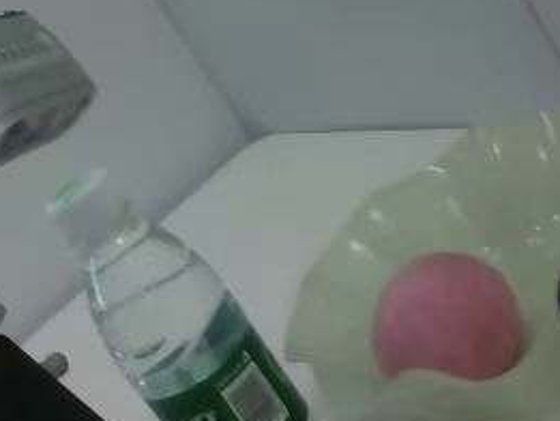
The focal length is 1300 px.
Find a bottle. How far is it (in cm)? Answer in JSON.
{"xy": [207, 376], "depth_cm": 56.2}
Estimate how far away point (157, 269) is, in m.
0.563
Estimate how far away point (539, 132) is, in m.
0.667
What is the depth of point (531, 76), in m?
0.758
